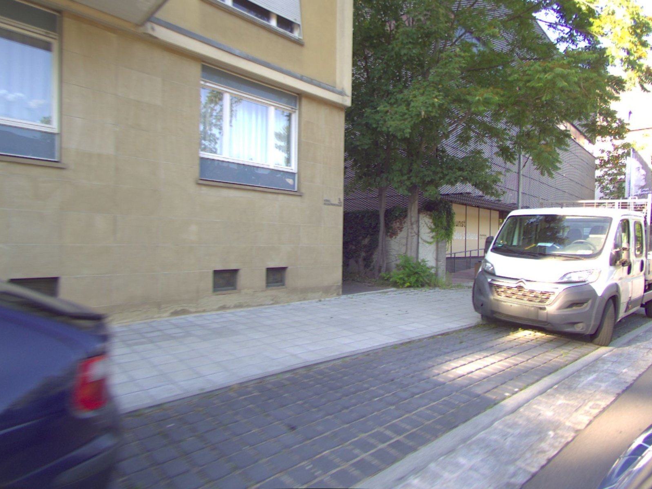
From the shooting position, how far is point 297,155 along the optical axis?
8956 mm

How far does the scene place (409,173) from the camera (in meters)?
11.5

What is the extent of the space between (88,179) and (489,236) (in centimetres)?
706

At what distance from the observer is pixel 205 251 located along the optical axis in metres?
7.39

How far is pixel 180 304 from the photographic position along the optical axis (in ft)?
23.2

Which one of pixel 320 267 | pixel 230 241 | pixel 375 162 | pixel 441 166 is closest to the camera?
pixel 230 241

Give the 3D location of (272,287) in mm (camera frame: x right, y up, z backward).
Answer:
(-1119, -866, -8455)

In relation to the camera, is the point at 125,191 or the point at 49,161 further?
the point at 125,191

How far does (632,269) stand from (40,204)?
367 inches

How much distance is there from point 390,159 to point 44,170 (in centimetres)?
1020

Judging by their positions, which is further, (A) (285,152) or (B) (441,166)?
(B) (441,166)

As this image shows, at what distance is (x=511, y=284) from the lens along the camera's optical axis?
665cm

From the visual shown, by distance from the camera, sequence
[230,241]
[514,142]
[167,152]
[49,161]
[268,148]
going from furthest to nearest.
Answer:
[514,142]
[268,148]
[230,241]
[167,152]
[49,161]

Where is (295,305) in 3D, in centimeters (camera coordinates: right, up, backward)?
(-63, -120, -831)

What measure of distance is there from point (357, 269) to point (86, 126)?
31.8ft

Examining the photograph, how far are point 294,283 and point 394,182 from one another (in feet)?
13.5

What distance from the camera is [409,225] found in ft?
40.1

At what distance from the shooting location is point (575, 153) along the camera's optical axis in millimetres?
33609

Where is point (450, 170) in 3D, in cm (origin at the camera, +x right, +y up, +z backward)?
(331, 190, -1077)

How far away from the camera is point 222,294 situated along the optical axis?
7.63 meters

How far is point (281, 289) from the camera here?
8.61 m

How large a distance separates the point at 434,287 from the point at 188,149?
311 inches

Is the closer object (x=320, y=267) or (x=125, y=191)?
(x=125, y=191)
